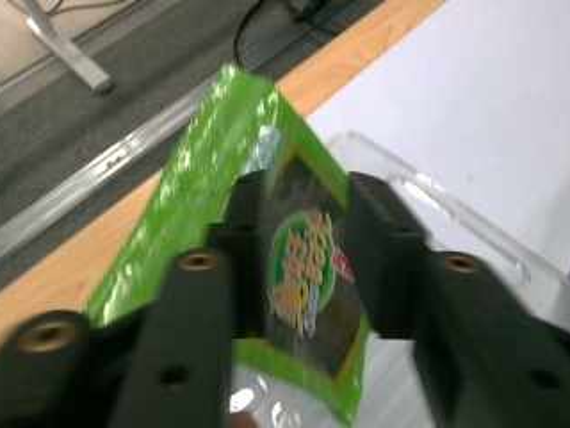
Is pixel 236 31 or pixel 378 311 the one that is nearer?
pixel 378 311

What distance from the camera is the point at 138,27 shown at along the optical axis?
1430mm

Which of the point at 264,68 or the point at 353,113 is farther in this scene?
the point at 264,68

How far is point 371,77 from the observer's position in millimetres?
345

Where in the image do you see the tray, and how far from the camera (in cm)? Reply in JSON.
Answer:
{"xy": [440, 204], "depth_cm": 28.1}

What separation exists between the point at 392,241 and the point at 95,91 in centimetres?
141.8

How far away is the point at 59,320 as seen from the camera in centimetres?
6.3

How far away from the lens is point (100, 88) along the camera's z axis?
4.085 ft

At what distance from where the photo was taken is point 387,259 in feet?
0.267

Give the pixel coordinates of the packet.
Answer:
(296, 259)

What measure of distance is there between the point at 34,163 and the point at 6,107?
281 millimetres

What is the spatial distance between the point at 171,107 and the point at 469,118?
42.55 inches

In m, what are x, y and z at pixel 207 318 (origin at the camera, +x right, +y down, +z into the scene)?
(-0.013, 0.017, 0.063)

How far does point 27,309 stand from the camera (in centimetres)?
27.6

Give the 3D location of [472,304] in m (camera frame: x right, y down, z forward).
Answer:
(0.032, 0.015, 0.066)

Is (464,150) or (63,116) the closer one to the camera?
(464,150)

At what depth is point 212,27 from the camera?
1.417 meters

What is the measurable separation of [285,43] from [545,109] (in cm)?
117.8

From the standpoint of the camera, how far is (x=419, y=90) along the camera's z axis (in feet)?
1.103
